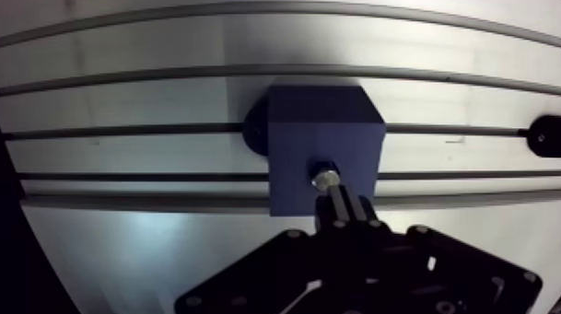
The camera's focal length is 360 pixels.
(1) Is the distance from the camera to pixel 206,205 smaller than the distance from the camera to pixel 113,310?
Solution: Yes
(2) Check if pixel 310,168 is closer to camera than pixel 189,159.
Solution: Yes
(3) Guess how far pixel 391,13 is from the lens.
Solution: I'd say 25.1 centimeters.
